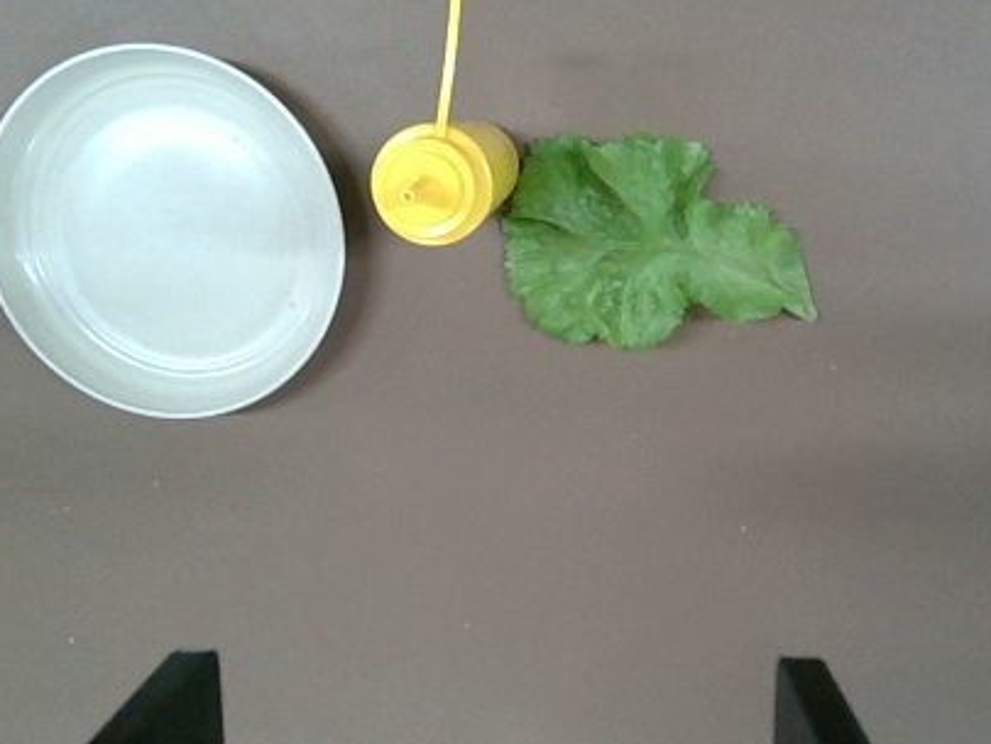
(1) Give me the longest visible dimension of the lettuce leaf @ (620, 243). Give it in centimetres.
Solution: ~15.2 cm
(2) More than 20 cm wide: is that true of the lettuce leaf @ (620, 243)?
Solution: No
(3) What is the distance between the camera and the yellow squeeze bottle @ (446, 172) (centimetres)?
Solution: ~35.4 cm
